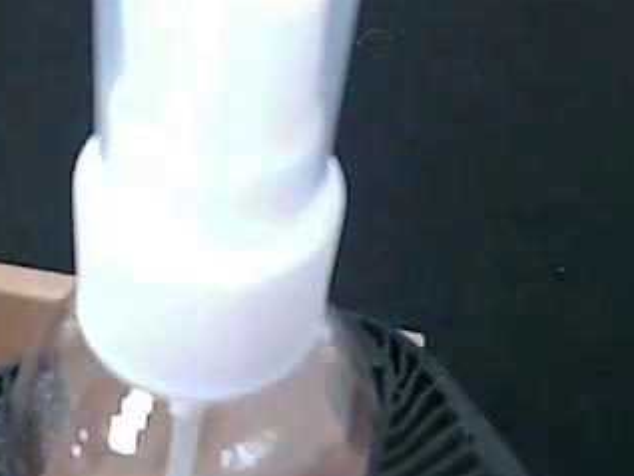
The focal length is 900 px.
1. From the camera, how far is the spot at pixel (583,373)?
about 0.218 meters
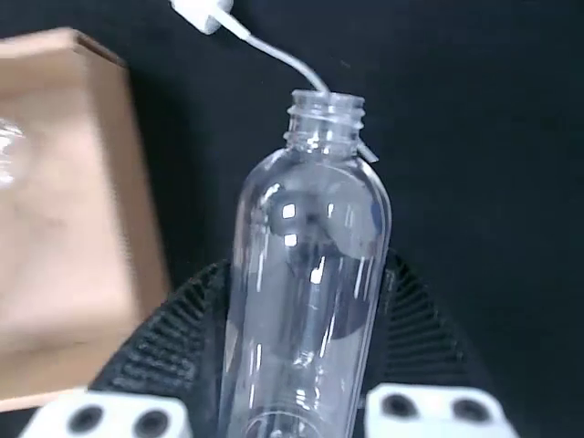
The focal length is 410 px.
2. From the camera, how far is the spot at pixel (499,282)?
about 0.220 meters
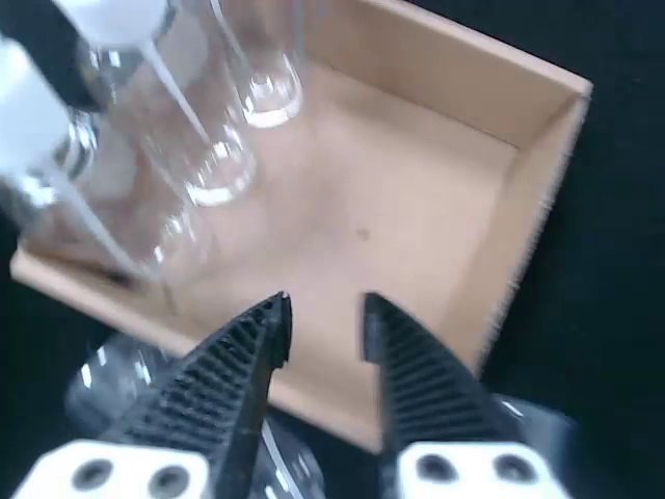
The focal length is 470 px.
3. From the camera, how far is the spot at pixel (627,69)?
about 0.245 meters
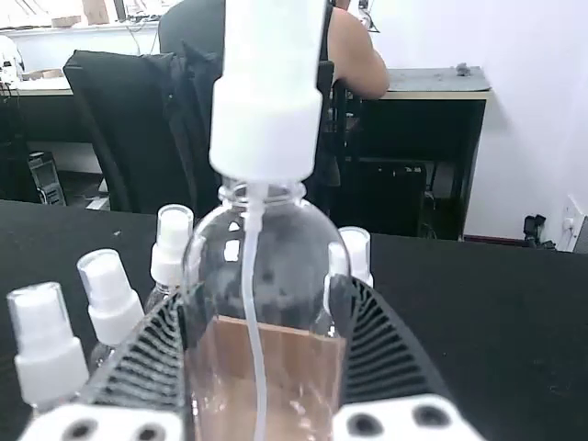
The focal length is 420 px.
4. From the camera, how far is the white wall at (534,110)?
about 1.699 meters
